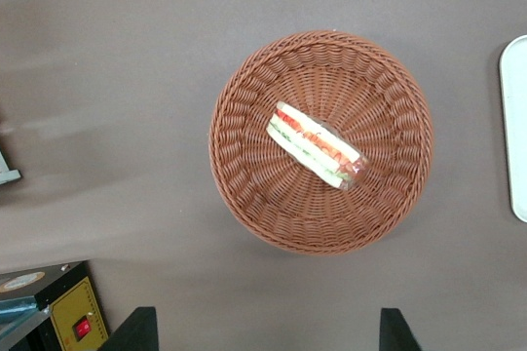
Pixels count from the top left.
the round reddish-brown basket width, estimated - 291 mm.
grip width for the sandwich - 51 mm.
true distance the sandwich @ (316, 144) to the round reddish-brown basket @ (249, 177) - 137 mm.
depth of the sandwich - 452 mm.
